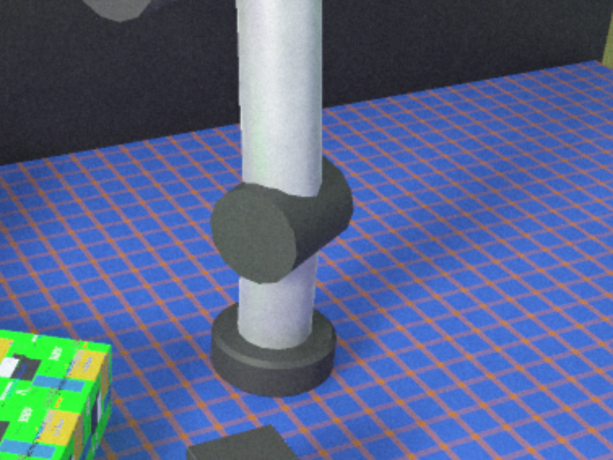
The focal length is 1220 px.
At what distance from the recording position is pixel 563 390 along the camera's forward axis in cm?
102.3

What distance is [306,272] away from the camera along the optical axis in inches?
37.59

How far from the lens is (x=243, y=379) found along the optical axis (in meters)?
0.97

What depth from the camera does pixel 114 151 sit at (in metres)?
1.34

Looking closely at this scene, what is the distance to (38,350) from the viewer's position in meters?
0.90

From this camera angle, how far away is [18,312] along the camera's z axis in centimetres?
105.5
